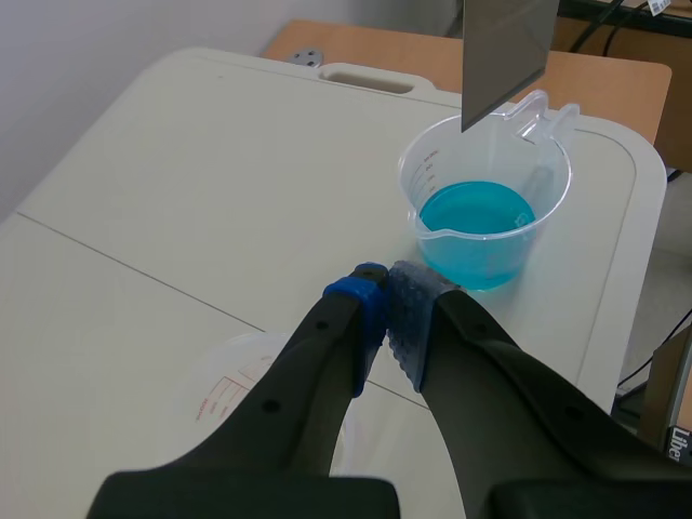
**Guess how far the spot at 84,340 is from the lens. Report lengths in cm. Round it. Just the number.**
34

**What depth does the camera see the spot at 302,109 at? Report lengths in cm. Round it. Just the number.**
43

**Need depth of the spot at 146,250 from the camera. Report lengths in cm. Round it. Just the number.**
38

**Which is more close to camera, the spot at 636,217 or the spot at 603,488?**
spot at 603,488

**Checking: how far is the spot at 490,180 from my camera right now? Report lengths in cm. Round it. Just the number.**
30

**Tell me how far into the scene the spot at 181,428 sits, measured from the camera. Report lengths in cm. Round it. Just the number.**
29

